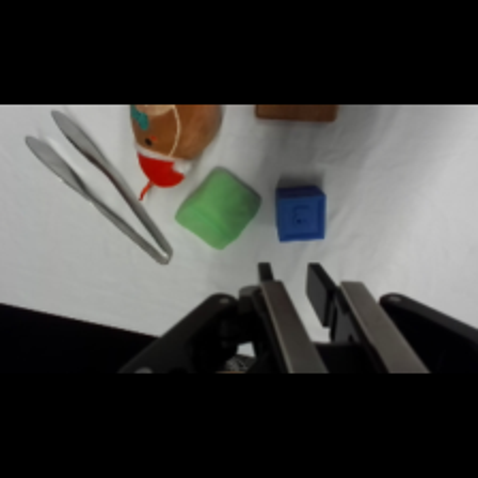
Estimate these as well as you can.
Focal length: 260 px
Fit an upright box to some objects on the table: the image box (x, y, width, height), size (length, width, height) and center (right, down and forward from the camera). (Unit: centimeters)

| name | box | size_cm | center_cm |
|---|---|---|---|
| blue block | [275, 186, 51, 55] | [5.9, 5.9, 5.2] | [7.6, -3.7, 33.5] |
| green block | [175, 169, 85, 81] | [9.2, 8.0, 5.0] | [-2.6, -3.8, 34.4] |

